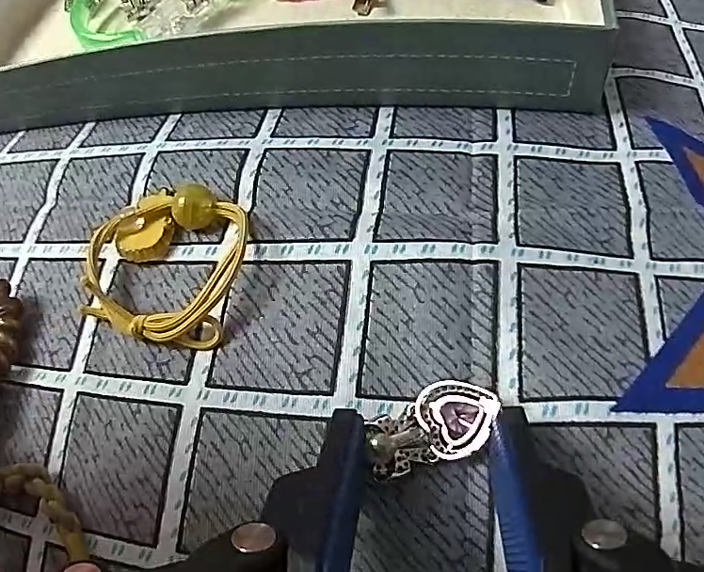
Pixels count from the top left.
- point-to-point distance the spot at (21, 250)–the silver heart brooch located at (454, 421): 6.1 in
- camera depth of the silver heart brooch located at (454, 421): 5.1 in
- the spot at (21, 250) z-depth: 7.0 in
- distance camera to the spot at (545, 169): 6.6 in
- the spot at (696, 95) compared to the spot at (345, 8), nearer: the spot at (696, 95)
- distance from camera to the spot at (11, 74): 7.3 in
